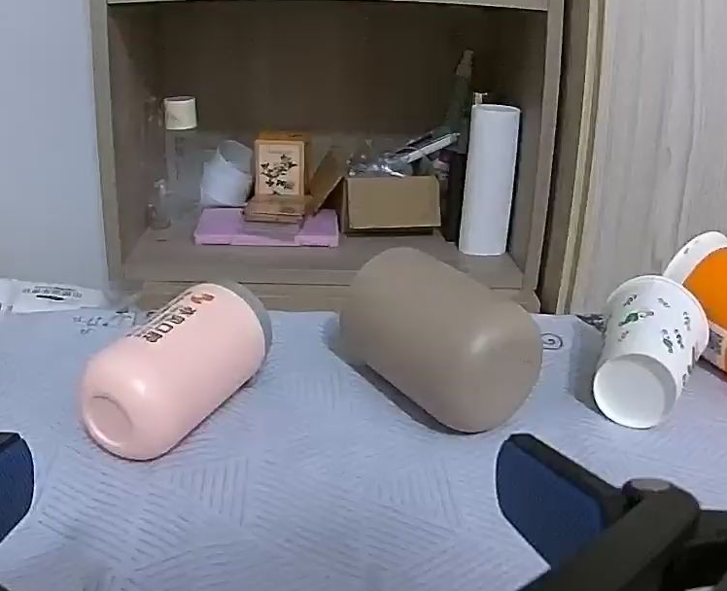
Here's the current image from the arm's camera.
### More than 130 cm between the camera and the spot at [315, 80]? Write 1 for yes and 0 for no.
0

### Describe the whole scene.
A pale, patterned cloth covers a surface where a pink container, a taupe container and paper cups are lying. Behind it is an open wooden shelf holding boxes, a flat pink case and a white cylinder. Dark gripper jaws with blue pads reach in from the lower edges.

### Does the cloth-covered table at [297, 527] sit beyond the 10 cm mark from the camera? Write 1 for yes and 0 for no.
1

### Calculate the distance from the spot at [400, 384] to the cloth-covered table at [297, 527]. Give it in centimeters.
11.4 cm

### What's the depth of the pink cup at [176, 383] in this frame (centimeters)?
34.0 cm

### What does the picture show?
Several cups and bottle-like containers lie on a cloth-covered surface in front of an open shelf, with gripper jaws at the edges.

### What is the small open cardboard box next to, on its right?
A tall white cylinder

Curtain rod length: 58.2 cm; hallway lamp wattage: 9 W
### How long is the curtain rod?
58.2 cm

